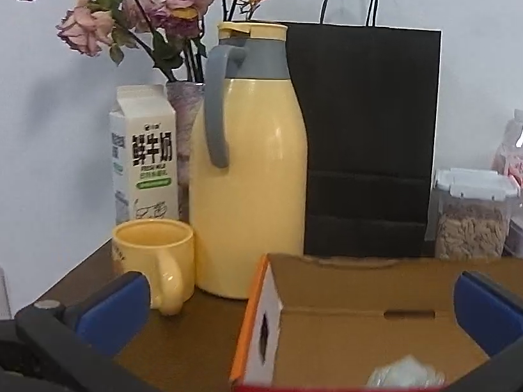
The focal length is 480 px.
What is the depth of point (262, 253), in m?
0.530
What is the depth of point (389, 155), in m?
0.642
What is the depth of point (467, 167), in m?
0.752
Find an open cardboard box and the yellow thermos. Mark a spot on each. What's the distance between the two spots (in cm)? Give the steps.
Open cardboard box: at (344, 309), depth ≈ 50.9 cm
Yellow thermos: at (249, 178), depth ≈ 51.4 cm
Difference across the image ≈ 17.9 cm
Depth difference = 51.4 − 50.9 = 0.5 cm
Distance = √(difference across the image² + depth difference²) = √(17.9² + 0.5²) = 17.9 cm
